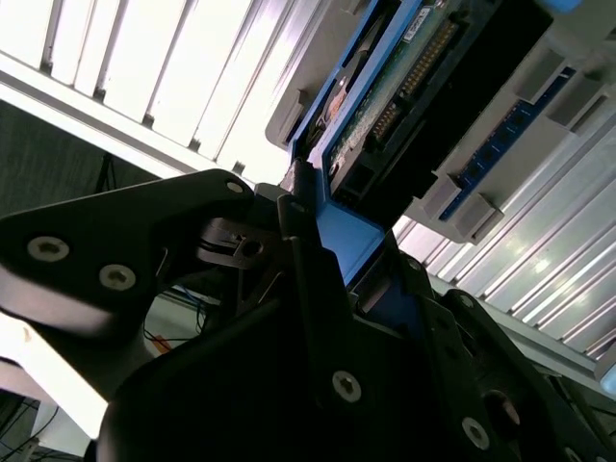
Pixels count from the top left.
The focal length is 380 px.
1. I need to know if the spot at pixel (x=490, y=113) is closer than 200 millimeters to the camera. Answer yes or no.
No
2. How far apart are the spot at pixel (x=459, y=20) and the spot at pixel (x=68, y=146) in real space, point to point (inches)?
Close to 50.0 inches.
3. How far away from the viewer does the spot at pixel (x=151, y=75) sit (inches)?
Depth: 11.1 inches.
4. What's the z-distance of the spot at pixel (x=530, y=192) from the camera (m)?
The spot at pixel (x=530, y=192) sits about 0.328 meters away.
